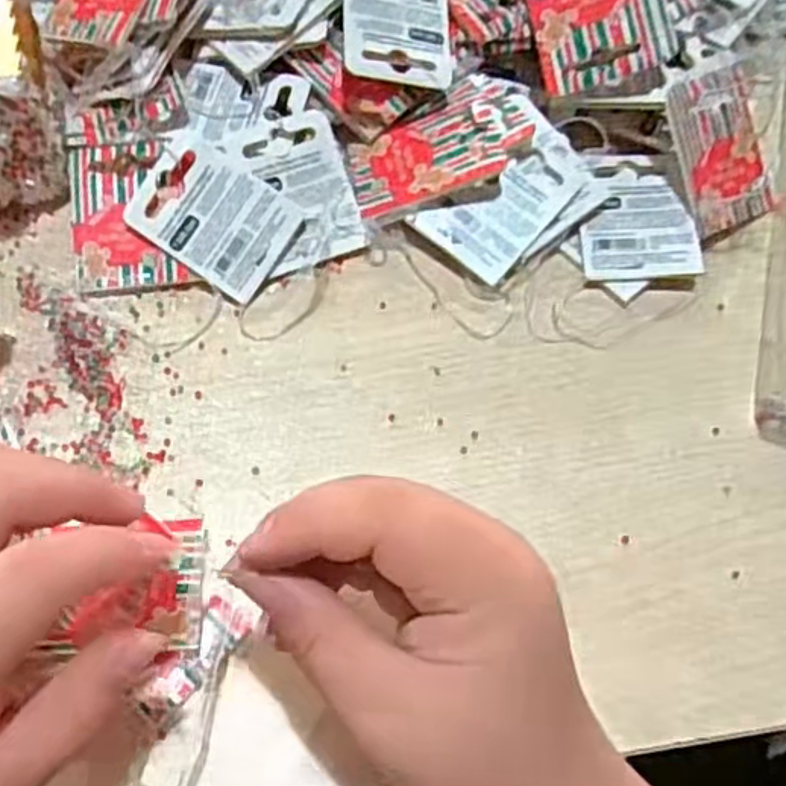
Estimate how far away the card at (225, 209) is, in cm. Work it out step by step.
Edge pixels: (148, 172), (278, 260)
Real size ~ 6.2 cm
Apparent size = sqrt((278 - 148)**2 + (260 - 172)**2) = 157 px
Focal length ~ 870 px
Distance from the camera = focal length * real size / apparent size = 870 * 6.2 / 157 = 34.4 cm
